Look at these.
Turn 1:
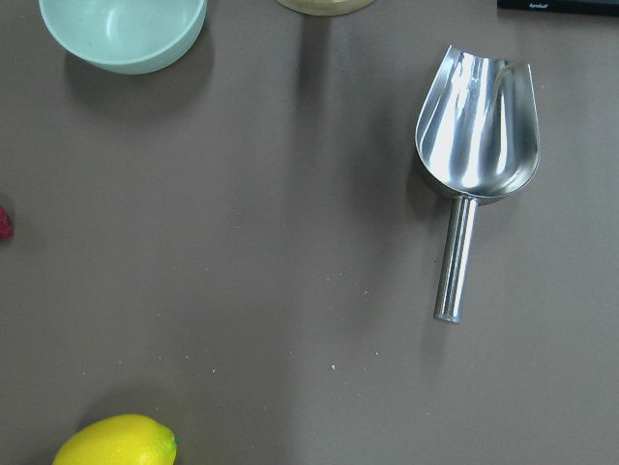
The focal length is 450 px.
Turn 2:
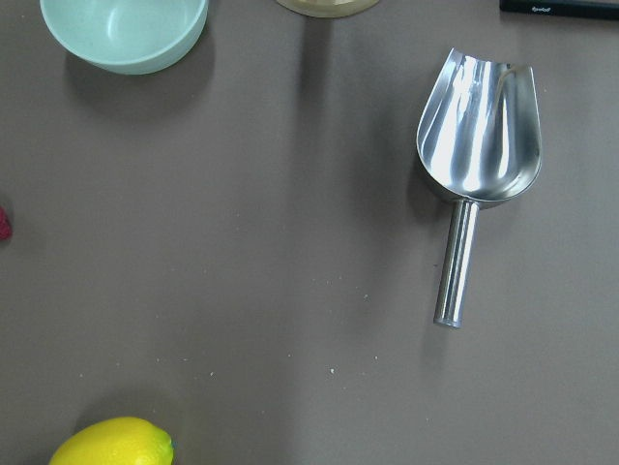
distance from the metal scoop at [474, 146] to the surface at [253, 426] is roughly 28.6 cm
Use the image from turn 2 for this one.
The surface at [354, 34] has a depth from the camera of 40.3 cm.
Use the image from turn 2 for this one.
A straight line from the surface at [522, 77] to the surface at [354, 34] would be 14.8 cm long.
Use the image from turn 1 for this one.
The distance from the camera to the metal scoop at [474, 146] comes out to 36.3 cm.
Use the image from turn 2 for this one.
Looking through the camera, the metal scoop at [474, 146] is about 36.2 cm away.
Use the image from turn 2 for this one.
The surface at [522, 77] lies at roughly 36.9 cm from the camera.
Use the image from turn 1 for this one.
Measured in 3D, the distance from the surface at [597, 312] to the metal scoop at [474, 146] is 16.9 cm.
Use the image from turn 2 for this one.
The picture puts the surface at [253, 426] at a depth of 35.5 cm.
